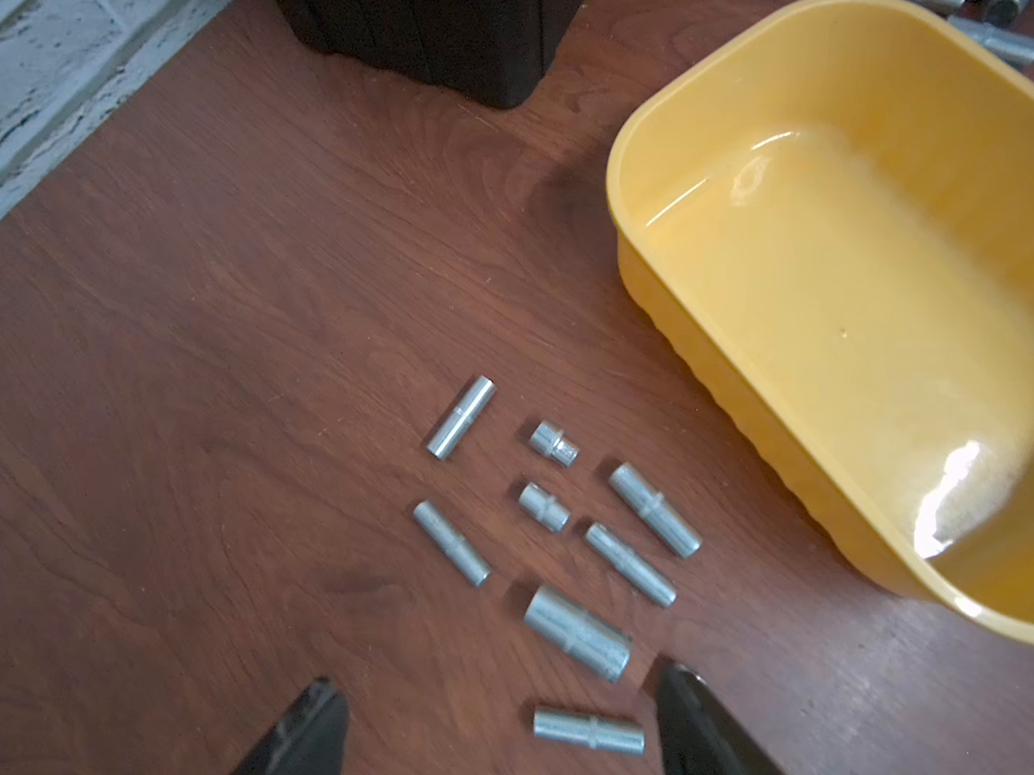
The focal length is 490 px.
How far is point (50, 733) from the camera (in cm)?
25.4
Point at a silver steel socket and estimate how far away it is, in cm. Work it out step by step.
Pixel: (456, 424)
Edge pixels: (434, 455), (488, 379)
Apparent size = √((488 - 434)² + (455 - 379)²) = 93 px
Physical size ≈ 4.7 cm
Depth = focal length · physical size / apparent size = 490 · 4.7 / 93 = 24.8 cm
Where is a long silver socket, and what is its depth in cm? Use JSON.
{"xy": [558, 619], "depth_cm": 21.4}
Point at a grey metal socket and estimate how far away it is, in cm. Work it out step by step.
Pixel: (427, 515)
Edge pixels: (417, 505), (485, 580)
Apparent size = √((485 - 417)² + (580 - 505)²) = 101 px
Physical size ≈ 4.7 cm
Depth = focal length · physical size / apparent size = 490 · 4.7 / 101 = 22.8 cm
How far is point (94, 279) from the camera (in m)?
0.33
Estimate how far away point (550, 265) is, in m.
0.28
